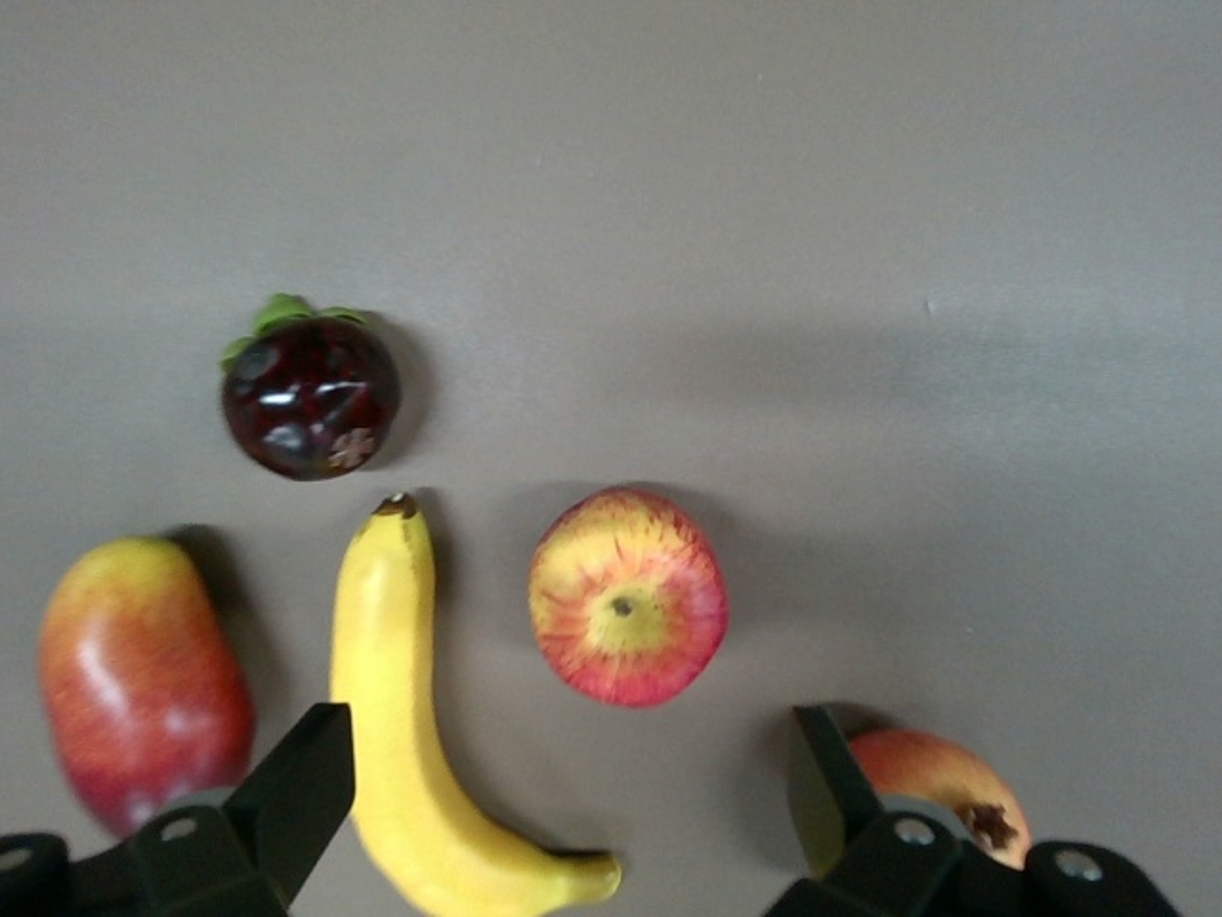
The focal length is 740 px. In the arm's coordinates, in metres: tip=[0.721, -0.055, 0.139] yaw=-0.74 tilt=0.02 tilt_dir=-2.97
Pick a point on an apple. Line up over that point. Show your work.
Apple: pixel (631, 610)
Spot straight below the gripper: (588, 631)
Gap right in the picture: about 0.014 m
Gap up in the picture: about 0.006 m
Picture right, in the arm's axes = (cos(yaw), sin(yaw)) = (cos(-0.74), sin(-0.74)) = (0.738, -0.674)
Picture up, in the arm's axes = (-sin(yaw), cos(yaw)) = (0.674, 0.738)
Move = gap right * picture right + gap up * picture up = 0.014 * (0.738, -0.674) + 0.006 * (0.674, 0.738) = (0.014, -0.005) m
Goal = tip + move = (0.721, -0.055) + (0.014, -0.005) = (0.735, -0.060) m
Distance to move = sqrt(0.014^2 + (-0.005)^2) = 0.015 m
Already lined up (within 0.02 m)? 0.015 < 0.02, so yes
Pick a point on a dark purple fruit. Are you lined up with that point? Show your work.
Dark purple fruit: pixel (312, 383)
Spot straight below the gripper: (588, 631)
Gap right in the picture: about -0.091 m
Gap up in the picture: about 0.083 m
Picture right, in the arm's axes = (cos(yaw), sin(yaw)) = (cos(-0.74), sin(-0.74)) = (0.738, -0.674)
Picture up, in the arm's axes = (-sin(yaw), cos(yaw)) = (0.674, 0.738)
Move = gap right * picture right + gap up * picture up = -0.091 * (0.738, -0.674) + 0.083 * (0.674, 0.738) = (-0.011, 0.123) m
Goal = tip + move = (0.721, -0.055) + (-0.011, 0.123) = (0.710, 0.068) m
Distance to move = sqrt((-0.011)^2 + 0.123^2) = 0.123 m
Lined up (within 0.02 m)? 0.123 >= 0.02, so no
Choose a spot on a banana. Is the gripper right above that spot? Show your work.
Banana: pixel (451, 860)
Spot straight below the gripper: (588, 631)
Gap right in the picture: about -0.059 m
Gap up in the picture: about -0.105 m
Picture right, in the arm's axes = (cos(yaw), sin(yaw)) = (cos(-0.74), sin(-0.74)) = (0.738, -0.674)
Picture up, in the arm's axes = (-sin(yaw), cos(yaw)) = (0.674, 0.738)
Move = gap right * picture right + gap up * picture up = -0.059 * (0.738, -0.674) + (-0.105) * (0.674, 0.738) = (-0.114, -0.038) m
Goal = tip + move = (0.721, -0.055) + (-0.114, -0.038) = (0.607, -0.093) m
Distance to move = sqrt((-0.114)^2 + (-0.038)^2) = 0.120 m
Lined up (within 0.02 m)? 0.120 >= 0.02, so no
